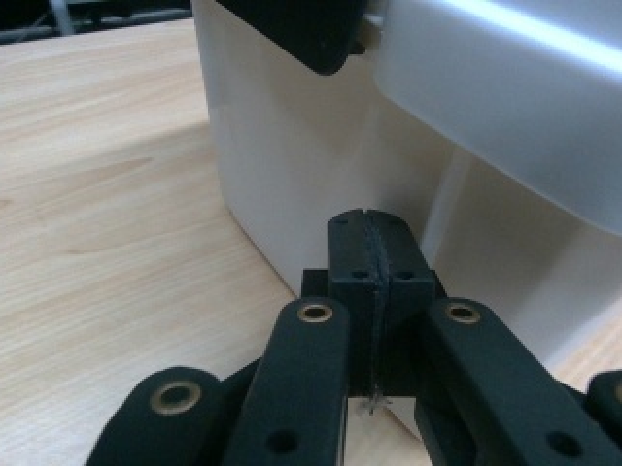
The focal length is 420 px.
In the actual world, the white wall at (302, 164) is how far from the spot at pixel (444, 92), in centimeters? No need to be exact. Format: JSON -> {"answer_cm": 7}
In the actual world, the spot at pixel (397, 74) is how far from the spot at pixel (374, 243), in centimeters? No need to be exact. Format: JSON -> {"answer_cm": 4}
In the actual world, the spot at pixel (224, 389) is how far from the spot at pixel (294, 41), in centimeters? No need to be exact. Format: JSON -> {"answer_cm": 7}
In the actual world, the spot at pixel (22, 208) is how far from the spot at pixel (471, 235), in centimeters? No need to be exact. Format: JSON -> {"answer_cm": 22}
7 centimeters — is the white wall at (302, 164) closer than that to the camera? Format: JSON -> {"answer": false}
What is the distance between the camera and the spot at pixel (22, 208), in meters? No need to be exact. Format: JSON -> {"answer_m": 0.21}
